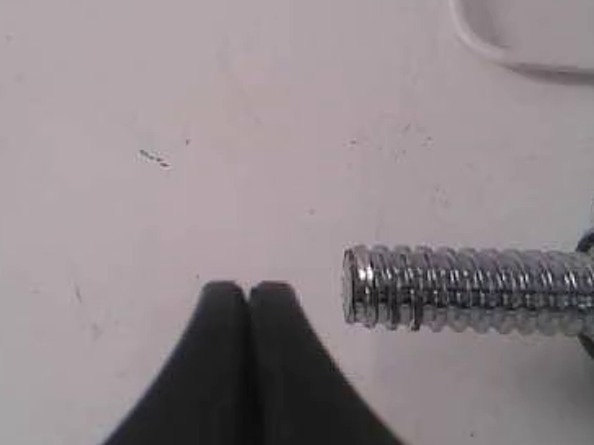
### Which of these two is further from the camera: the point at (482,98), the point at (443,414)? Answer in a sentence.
I'd go with the point at (482,98).

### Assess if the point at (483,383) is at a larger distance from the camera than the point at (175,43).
no

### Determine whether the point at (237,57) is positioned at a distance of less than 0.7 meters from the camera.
yes

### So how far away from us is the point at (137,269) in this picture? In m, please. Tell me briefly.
Looks like 0.273 meters.

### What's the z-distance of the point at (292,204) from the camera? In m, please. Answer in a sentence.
The point at (292,204) sits about 0.300 meters away.

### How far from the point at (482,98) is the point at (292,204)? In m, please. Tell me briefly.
Just about 0.108 meters.

